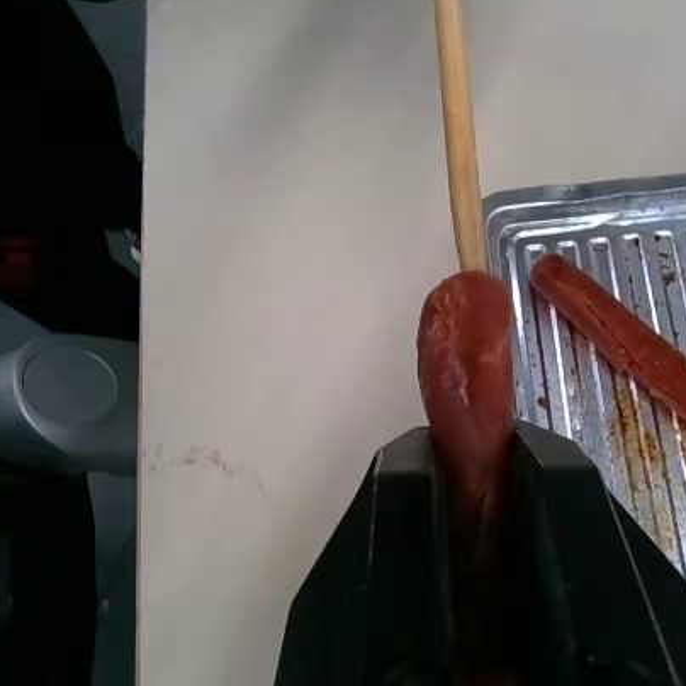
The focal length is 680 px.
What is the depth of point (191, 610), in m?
0.24
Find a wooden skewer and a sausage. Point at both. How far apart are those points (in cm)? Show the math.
Wooden skewer: pixel (466, 194), depth ≈ 11.4 cm
Sausage: pixel (624, 338), depth ≈ 23.7 cm
Gap across the image ≈ 6.3 cm
Depth gap = 23.7 − 11.4 = 12.3 cm
Distance = √(gap across the image² + depth gap²) = √(6.3² + 12.3²) = 13.8 cm
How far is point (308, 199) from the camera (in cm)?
29.6
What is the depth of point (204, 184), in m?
0.30
